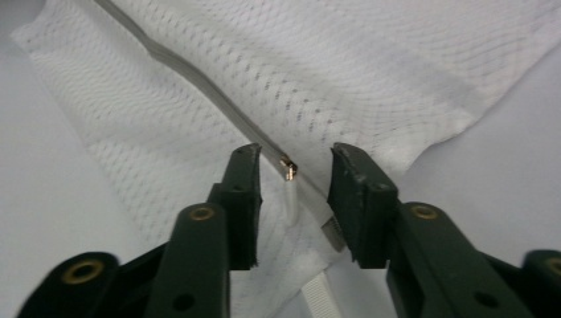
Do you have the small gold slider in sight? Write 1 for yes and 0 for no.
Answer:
1
